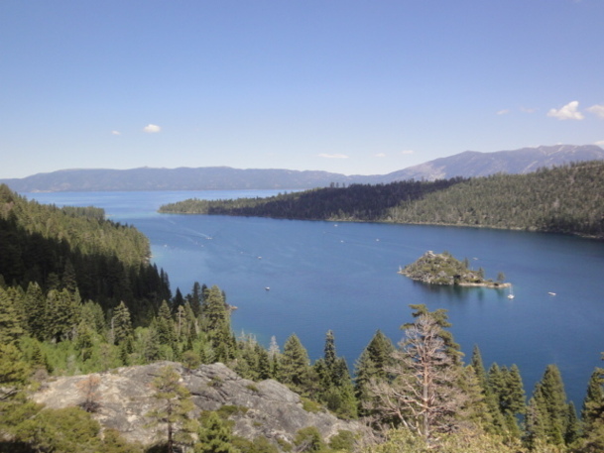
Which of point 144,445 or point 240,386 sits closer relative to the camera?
point 144,445

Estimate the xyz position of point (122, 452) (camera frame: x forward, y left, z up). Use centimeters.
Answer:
(2603, 1155, -1454)

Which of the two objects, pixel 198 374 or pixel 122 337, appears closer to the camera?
pixel 198 374

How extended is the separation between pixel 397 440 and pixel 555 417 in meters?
47.4

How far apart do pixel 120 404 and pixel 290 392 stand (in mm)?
16760

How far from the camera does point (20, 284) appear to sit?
6769 centimetres

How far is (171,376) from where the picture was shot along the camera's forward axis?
25516mm

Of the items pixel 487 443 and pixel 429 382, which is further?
pixel 429 382

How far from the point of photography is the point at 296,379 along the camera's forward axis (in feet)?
167

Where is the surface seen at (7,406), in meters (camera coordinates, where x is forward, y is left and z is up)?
(21.94, 15.97, -9.78)

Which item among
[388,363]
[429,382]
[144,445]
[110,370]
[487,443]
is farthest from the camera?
[388,363]

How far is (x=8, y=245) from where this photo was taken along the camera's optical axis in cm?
7681

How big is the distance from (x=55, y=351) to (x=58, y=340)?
7.23m

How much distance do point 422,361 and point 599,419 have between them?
576 inches

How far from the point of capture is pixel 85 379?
34375 mm

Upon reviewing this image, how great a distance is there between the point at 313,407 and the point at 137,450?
17.5 m

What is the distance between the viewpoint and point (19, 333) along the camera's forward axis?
50.2 metres

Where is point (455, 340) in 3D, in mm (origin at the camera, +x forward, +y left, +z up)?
(77188, -29317, -21751)

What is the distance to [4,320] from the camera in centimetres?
4697

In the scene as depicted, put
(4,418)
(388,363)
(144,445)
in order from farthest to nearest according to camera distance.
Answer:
(388,363) > (144,445) > (4,418)

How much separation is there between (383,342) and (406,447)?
141ft

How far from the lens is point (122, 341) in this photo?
59.1 metres

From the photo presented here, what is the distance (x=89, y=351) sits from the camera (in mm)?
53719
